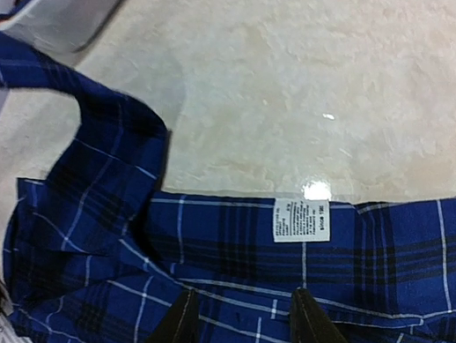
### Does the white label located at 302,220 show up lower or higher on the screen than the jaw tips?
higher

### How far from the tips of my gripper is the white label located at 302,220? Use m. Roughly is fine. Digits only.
0.17

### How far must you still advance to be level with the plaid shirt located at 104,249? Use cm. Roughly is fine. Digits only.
16

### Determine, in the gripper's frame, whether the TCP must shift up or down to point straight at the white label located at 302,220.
down

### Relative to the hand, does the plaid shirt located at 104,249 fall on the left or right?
left

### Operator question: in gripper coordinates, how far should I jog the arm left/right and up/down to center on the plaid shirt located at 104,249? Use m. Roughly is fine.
left 0.15, then down 0.14

